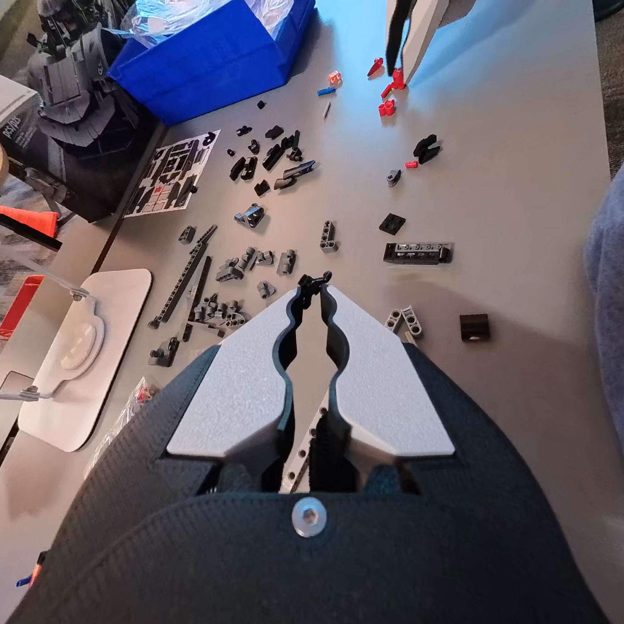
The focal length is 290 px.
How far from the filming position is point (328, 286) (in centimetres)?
13.2

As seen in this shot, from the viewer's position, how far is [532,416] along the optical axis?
0.159 m

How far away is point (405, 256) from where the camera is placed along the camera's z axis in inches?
8.80

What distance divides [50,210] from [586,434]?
4.284 metres

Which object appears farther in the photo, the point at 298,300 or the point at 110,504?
the point at 298,300

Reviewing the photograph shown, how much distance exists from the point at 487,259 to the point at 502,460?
178 mm

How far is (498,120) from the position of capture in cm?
24.3

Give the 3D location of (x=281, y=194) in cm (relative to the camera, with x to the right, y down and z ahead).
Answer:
(-3.4, -13.4, 32.7)

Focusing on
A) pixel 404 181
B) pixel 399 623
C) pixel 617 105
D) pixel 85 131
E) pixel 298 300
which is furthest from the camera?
pixel 617 105

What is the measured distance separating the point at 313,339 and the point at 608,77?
1.539 m

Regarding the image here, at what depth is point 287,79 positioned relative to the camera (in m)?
0.419

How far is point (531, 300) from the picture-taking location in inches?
7.14

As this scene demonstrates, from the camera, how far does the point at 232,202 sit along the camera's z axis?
361mm

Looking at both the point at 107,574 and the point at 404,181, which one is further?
the point at 404,181

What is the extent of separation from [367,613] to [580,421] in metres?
0.176

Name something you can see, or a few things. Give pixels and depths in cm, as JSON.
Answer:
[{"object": "sticker sheet", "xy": [172, 177], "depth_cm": 45.6}, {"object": "set box", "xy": [74, 100], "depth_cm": 44.5}, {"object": "grey table", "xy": [487, 199], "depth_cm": 22.0}, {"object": "blue bin", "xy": [207, 71], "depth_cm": 41.5}]

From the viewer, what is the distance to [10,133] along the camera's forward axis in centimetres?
38.2

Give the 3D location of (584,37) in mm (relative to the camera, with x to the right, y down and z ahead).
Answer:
(223, -225, 239)
